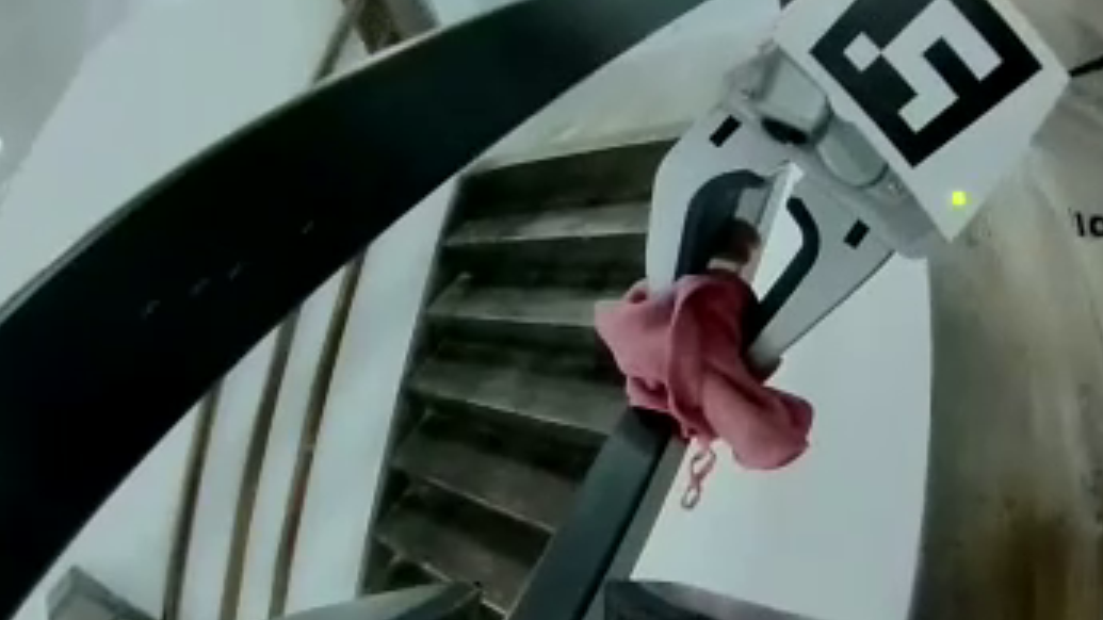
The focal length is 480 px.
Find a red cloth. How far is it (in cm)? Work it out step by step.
Pixel: (676, 343)
Edge pixels: (662, 291), (753, 467)
Span in pixels = √((753 − 662)² + (467 − 291)²) = 198 px
True span ≈ 8.8 cm
Depth = focal length × true span / span in pixels = 480 × 8.8 / 198 = 21.3 cm
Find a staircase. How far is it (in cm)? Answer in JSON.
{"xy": [513, 394], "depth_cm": 143.5}
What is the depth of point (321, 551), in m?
1.626
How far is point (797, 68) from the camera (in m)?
0.137
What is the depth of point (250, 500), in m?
1.425
